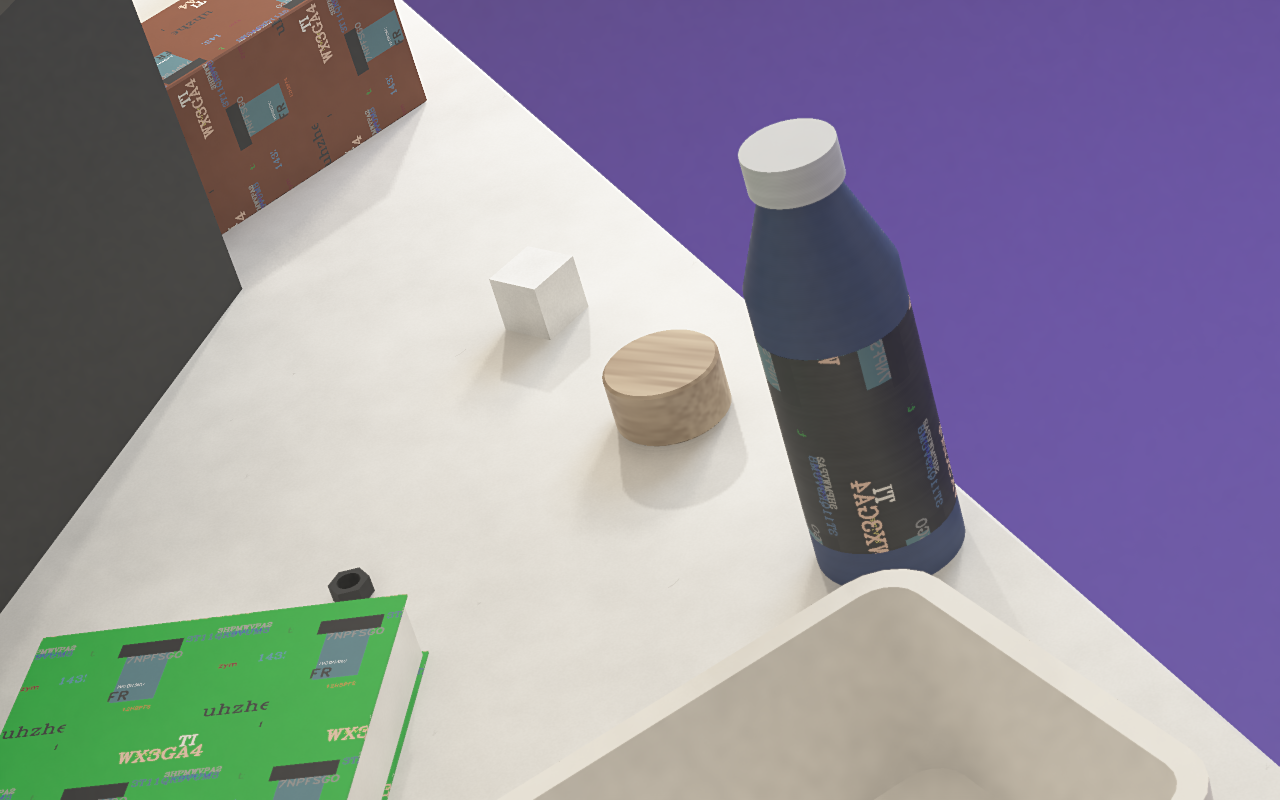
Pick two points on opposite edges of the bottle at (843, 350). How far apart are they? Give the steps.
True size ~ 4.8 cm
Edges: (764, 371), (917, 332)
Size in the image = sqrt((917 - 764)**2 + (371 - 332)**2) = 158 px
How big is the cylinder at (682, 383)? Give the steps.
True size ~ 4.1 cm
Edges: (610, 404), (724, 371)
Size in the image = sqrt((724 - 610)**2 + (404 - 371)**2) = 119 px
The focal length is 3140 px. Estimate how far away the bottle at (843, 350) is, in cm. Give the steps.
Distance from the camera = focal length * true size / size in the image = 3140 * 4.8 / 158 = 95.4 cm
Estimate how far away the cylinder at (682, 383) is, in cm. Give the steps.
Distance from the camera = focal length * true size / size in the image = 3140 * 4.1 / 119 = 108.2 cm
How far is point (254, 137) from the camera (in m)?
1.297
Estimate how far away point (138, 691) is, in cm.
100.7
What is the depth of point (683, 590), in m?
1.021
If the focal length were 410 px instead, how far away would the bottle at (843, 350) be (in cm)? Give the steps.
Distance from the camera = focal length * true size / size in the image = 410 * 4.8 / 158 = 12.5 cm
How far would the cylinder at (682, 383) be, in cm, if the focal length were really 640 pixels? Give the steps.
Distance from the camera = focal length * true size / size in the image = 640 * 4.1 / 119 = 22.1 cm
